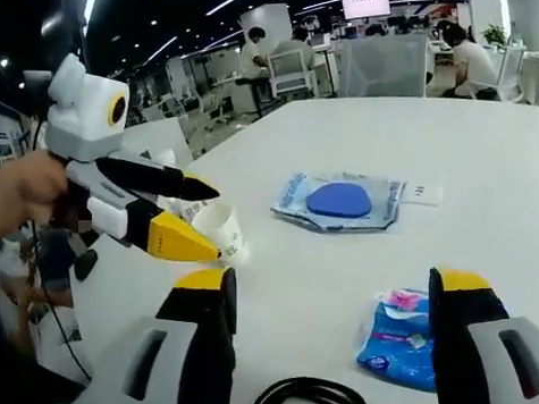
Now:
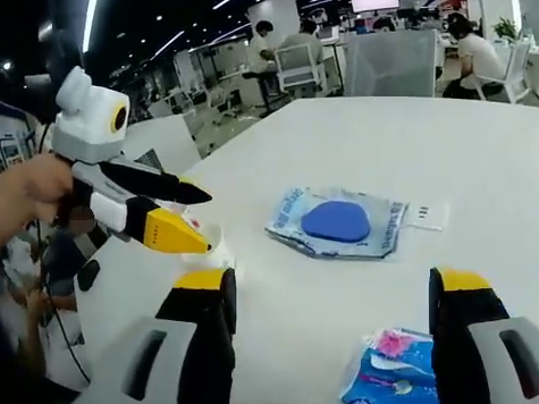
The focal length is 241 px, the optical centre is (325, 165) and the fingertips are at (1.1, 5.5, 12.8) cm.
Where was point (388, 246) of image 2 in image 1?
[389, 218]
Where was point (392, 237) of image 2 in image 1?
[392, 210]
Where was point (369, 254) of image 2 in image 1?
[372, 226]
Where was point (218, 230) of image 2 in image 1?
[227, 208]
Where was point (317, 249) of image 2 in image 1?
[322, 224]
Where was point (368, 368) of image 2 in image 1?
[382, 323]
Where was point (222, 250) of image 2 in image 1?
[232, 222]
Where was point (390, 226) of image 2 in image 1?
[390, 201]
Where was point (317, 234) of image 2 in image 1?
[321, 211]
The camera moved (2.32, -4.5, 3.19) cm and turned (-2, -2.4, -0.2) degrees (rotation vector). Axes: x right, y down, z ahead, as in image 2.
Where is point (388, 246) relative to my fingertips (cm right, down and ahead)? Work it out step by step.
Same point in image 1: (389, 218)
Lens distortion: too large to triangulate
Depth ≈ 31.6 cm
Right of the camera ≈ 8.7 cm
Down from the camera ≈ 11.4 cm
From the fingertips = (right, down, depth) − fingertips = (8.7, 11.4, 31.6) − (1.1, 5.5, 12.8) = (7.6, 5.9, 18.8) cm
Would closing now pinch that exact spot? no
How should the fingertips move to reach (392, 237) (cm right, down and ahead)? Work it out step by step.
Same point in image 1: (392, 210)
Lens distortion: too large to triangulate
Depth ≈ 32.7 cm
Right of the camera ≈ 9.5 cm
Down from the camera ≈ 10.4 cm
From the fingertips = (right, down, depth) − fingertips = (9.5, 10.4, 32.7) − (1.1, 5.5, 12.8) = (8.4, 4.9, 19.9) cm
Would closing now pinch that exact spot? no
